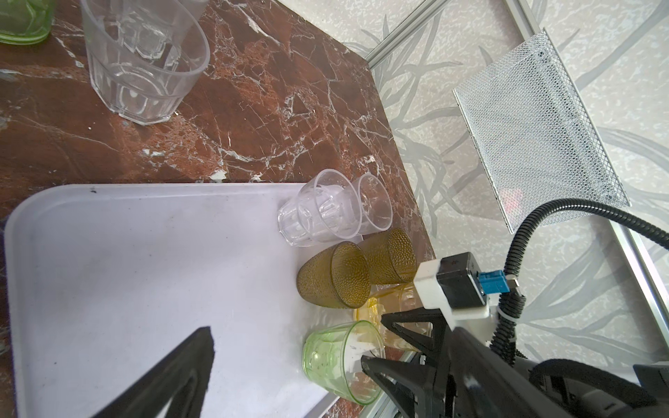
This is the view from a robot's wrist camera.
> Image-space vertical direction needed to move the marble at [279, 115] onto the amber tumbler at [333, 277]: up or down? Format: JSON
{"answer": "down"}
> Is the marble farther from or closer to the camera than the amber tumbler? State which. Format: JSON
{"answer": "farther"}
